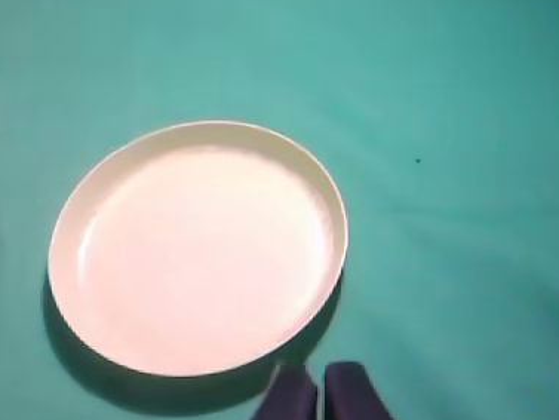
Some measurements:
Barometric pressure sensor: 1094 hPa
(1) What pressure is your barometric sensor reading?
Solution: 1094 hPa
(2) hey which is further back, pixel x=347, y=46 or pixel x=94, y=365
Solution: Pixel x=347, y=46
(3) Tell me the distance from the viewpoint to the plate at x=200, y=245.
Solution: Around 0.478 meters
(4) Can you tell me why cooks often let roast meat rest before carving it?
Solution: Resting helps the meat hold on to its juices when it is sliced.
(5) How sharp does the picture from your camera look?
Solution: It looks soft and slightly blurry, with little fine detail.
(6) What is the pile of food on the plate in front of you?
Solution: There's no food; the plate is empty.
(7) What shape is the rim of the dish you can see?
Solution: Round, looking slightly oval
